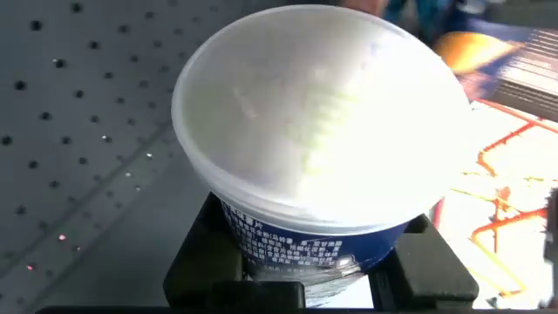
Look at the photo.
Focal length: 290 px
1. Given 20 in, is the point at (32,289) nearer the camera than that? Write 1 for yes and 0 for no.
1
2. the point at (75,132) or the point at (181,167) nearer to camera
The point at (75,132).
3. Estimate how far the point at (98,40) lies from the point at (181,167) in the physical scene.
Roughly 6.0 in.
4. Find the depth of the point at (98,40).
Somewhere near 7.2 in.
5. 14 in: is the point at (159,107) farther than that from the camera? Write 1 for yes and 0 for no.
0
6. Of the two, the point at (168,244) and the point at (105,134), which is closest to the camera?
The point at (105,134) sits closer.
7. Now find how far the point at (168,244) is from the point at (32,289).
That's roughly 4.0 in.
